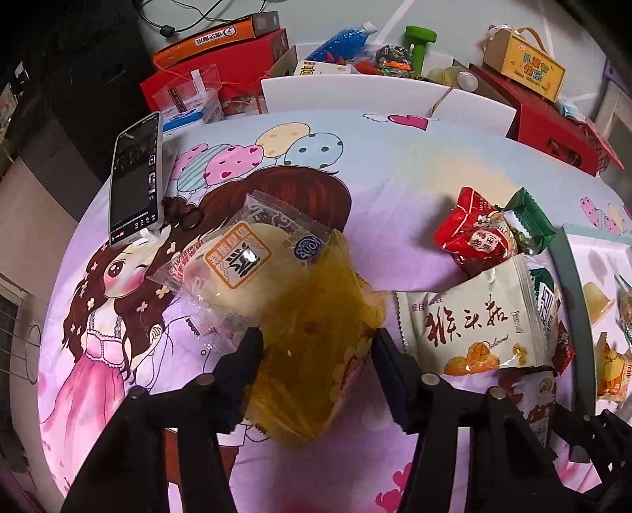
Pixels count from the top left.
[INFO] z offset pixel (373, 219) from pixel (484, 336): 3.0 in
[INFO] depth margin pixel (362, 249) over pixel (237, 296): 1.9 in
[INFO] pixel (137, 235) observed depth: 7.4 in
[INFO] pixel (390, 151) depth from viewpoint: 8.4 in
[INFO] pixel (199, 197) range from camera: 8.1 in
[INFO] pixel (484, 336) distance from pixel (199, 197): 9.8 in
